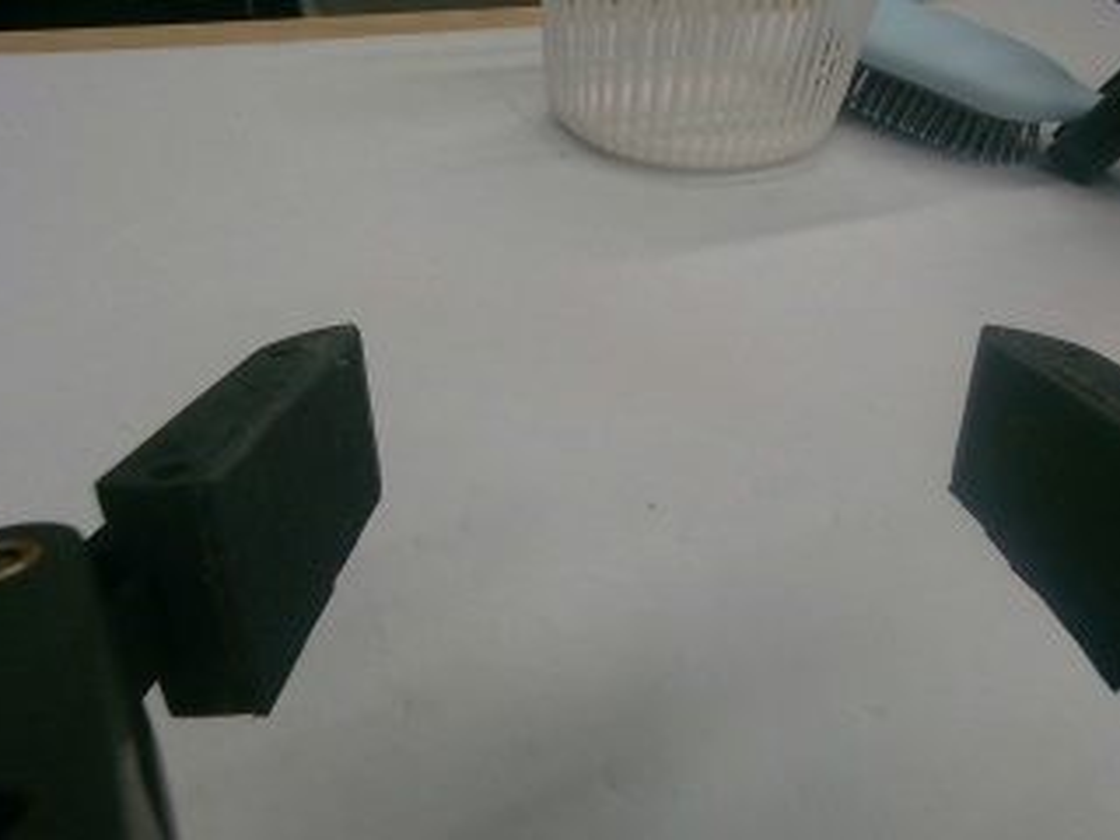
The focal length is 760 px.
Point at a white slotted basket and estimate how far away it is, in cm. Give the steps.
Position in the image: (694, 82)
Opposite edges: (547, 84), (845, 84)
Size in the image = 845 − 547 = 298 px
Actual size ≈ 11.7 cm
Distance = focal length × actual size / size in the image = 760 × 11.7 / 298 = 29.8 cm
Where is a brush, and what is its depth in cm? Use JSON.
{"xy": [957, 89], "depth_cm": 32.1}
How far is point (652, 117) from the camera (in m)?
0.281
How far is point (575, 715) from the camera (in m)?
0.135
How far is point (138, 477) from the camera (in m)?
0.067
